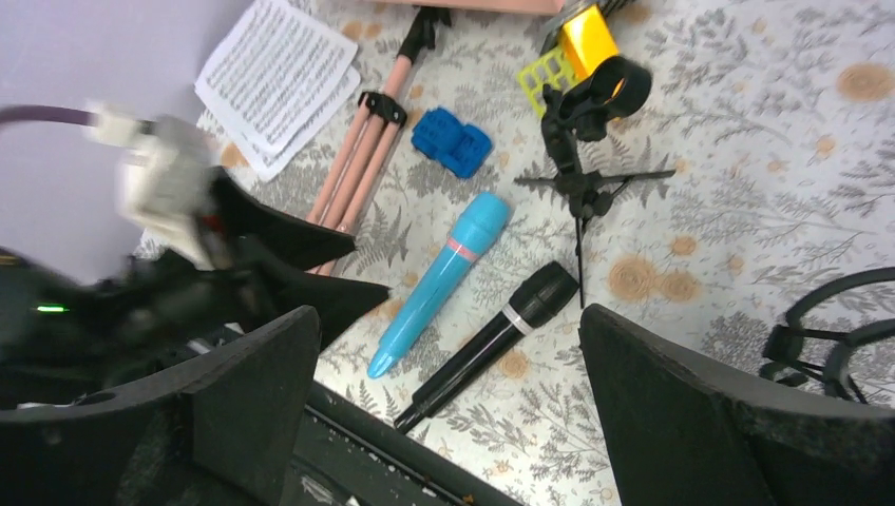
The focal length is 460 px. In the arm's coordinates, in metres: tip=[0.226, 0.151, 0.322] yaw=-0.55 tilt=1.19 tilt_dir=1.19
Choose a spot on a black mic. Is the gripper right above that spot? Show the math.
Black mic: pixel (545, 292)
Spot straight below the gripper: (586, 363)
Error right in the picture ~ -0.028 m
Error up in the picture ~ 0.063 m
Picture right, in the arm's axes = (cos(yaw), sin(yaw)) = (cos(-0.55), sin(-0.55)) = (0.853, -0.523)
Picture up, in the arm's axes = (-sin(yaw), cos(yaw)) = (0.523, 0.853)
Move = error right * picture right + error up * picture up = -0.028 * (0.853, -0.523) + 0.063 * (0.523, 0.853) = (0.009, 0.068) m
Goal = tip + move = (0.226, 0.151) + (0.009, 0.068) = (0.235, 0.219) m
Length of the move = sqrt(0.009**2 + 0.068**2) = 0.069 m
Lined up (within 0.02 m)? 0.069 >= 0.02, so no
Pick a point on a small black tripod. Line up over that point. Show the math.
Small black tripod: pixel (607, 97)
Spot straight below the gripper: (586, 363)
Error right in the picture ~ 0.052 m
Error up in the picture ~ 0.130 m
Picture right, in the arm's axes = (cos(yaw), sin(yaw)) = (cos(-0.55), sin(-0.55)) = (0.853, -0.523)
Picture up, in the arm's axes = (-sin(yaw), cos(yaw)) = (0.523, 0.853)
Move = error right * picture right + error up * picture up = 0.052 * (0.853, -0.523) + 0.130 * (0.523, 0.853) = (0.112, 0.084) m
Goal = tip + move = (0.226, 0.151) + (0.112, 0.084) = (0.338, 0.235) m
Length of the move = sqrt(0.112**2 + 0.084**2) = 0.140 m
Lined up to begin with (within 0.02 m)? 0.140 >= 0.02, so no
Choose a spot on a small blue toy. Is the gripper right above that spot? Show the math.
Small blue toy: pixel (455, 144)
Spot straight below the gripper: (586, 363)
Error right in the picture ~ -0.122 m
Error up in the picture ~ 0.245 m
Picture right, in the arm's axes = (cos(yaw), sin(yaw)) = (cos(-0.55), sin(-0.55)) = (0.853, -0.523)
Picture up, in the arm's axes = (-sin(yaw), cos(yaw)) = (0.523, 0.853)
Move = error right * picture right + error up * picture up = -0.122 * (0.853, -0.523) + 0.245 * (0.523, 0.853) = (0.024, 0.273) m
Goal = tip + move = (0.226, 0.151) + (0.024, 0.273) = (0.250, 0.424) m
Length of the move = sqrt(0.024**2 + 0.273**2) = 0.274 m
Lined up (within 0.02 m)? 0.274 >= 0.02, so no
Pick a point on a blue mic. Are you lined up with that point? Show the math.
Blue mic: pixel (479, 224)
Spot straight below the gripper: (586, 363)
Error right in the picture ~ -0.090 m
Error up in the picture ~ 0.139 m
Picture right, in the arm's axes = (cos(yaw), sin(yaw)) = (cos(-0.55), sin(-0.55)) = (0.853, -0.523)
Picture up, in the arm's axes = (-sin(yaw), cos(yaw)) = (0.523, 0.853)
Move = error right * picture right + error up * picture up = -0.090 * (0.853, -0.523) + 0.139 * (0.523, 0.853) = (-0.004, 0.166) m
Goal = tip + move = (0.226, 0.151) + (-0.004, 0.166) = (0.222, 0.317) m
Length of the move = sqrt((-0.004)**2 + 0.166**2) = 0.166 m
Lined up (within 0.02 m)? 0.166 >= 0.02, so no
